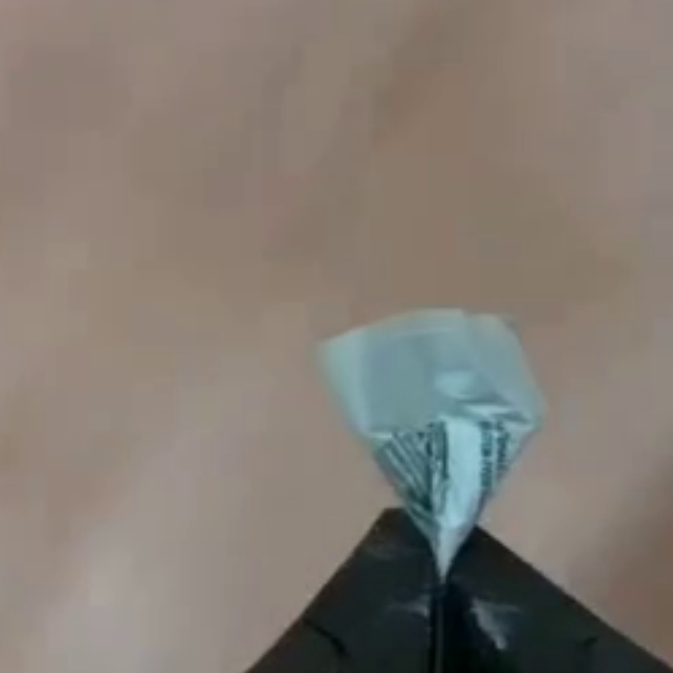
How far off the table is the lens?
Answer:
About 0.125 meters
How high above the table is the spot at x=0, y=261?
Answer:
About 0.000 meters
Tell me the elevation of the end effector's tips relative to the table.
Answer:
About 0.029 meters
